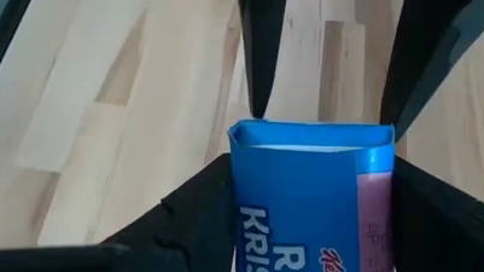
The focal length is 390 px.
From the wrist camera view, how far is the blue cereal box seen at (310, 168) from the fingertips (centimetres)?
2.3cm
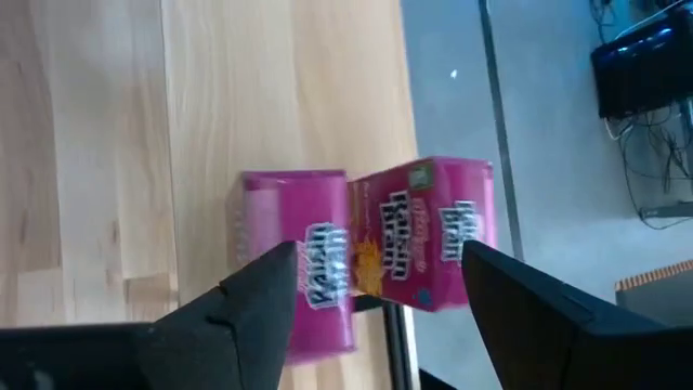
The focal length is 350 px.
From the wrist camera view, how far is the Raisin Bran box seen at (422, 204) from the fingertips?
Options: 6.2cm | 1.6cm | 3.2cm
6.2cm
